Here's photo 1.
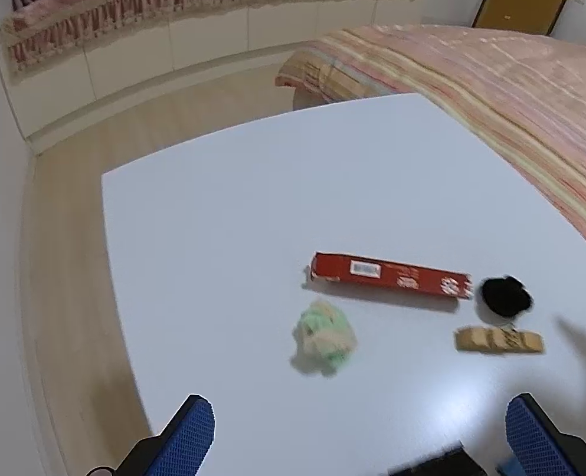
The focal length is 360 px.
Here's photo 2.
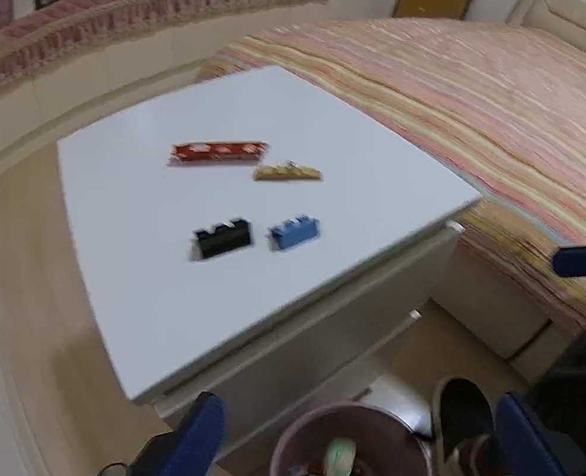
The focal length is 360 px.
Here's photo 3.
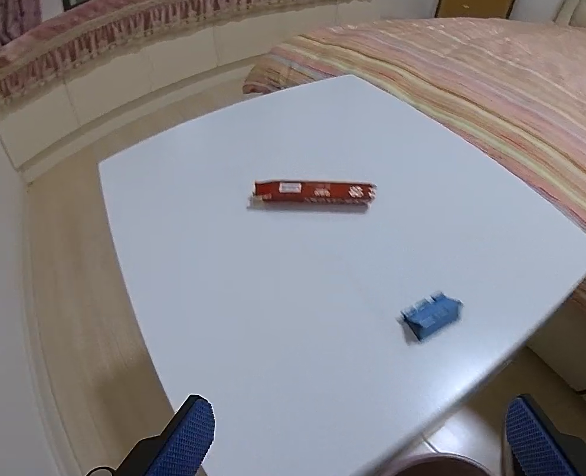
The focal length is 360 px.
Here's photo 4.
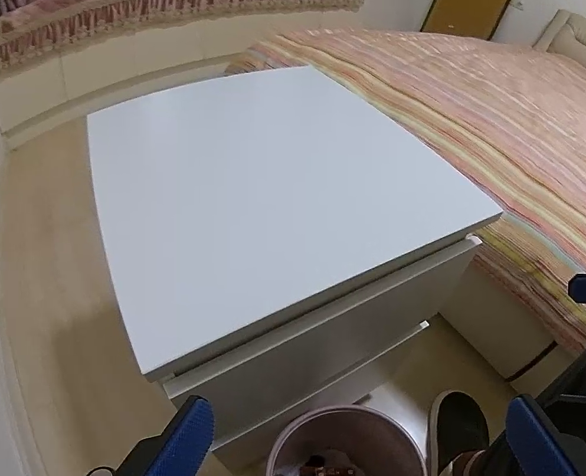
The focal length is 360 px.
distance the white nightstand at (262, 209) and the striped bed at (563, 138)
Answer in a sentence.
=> The distance from the white nightstand at (262, 209) to the striped bed at (563, 138) is 82.6 cm.
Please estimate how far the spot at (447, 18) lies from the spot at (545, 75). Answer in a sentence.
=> The spot at (545, 75) lies at a distance from the spot at (447, 18) of about 166.6 cm.
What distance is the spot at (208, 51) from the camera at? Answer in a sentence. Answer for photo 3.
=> Measured from the camera, the spot at (208, 51) is 151.7 cm away.
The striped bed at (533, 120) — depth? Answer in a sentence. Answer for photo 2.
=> Measured from the camera, the striped bed at (533, 120) is 66.0 cm away.
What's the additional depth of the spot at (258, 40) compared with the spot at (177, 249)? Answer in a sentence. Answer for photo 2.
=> The difference in camera distance, the spot at (258, 40) minus the spot at (177, 249), is 69.1 cm.
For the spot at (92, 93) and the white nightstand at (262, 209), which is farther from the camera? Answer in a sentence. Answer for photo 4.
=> Of the spot at (92, 93) and the white nightstand at (262, 209), the one farther from the camera is the spot at (92, 93).
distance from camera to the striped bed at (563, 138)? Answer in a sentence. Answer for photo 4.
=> By my estimate, the striped bed at (563, 138) is 69.9 cm from the camera.
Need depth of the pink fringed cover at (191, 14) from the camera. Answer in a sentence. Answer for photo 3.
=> The pink fringed cover at (191, 14) lies at roughly 133.1 cm from the camera.
